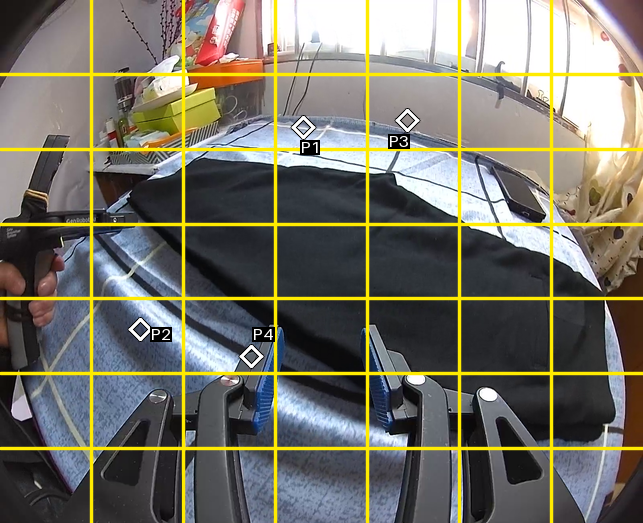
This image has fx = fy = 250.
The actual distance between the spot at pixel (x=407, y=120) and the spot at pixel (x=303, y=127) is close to 32.3 centimetres.
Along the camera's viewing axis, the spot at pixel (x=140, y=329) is 14.8 centimetres out.
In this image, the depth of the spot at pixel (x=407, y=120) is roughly 59.3 centimetres.
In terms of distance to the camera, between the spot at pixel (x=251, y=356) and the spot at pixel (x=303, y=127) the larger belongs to the spot at pixel (x=303, y=127).
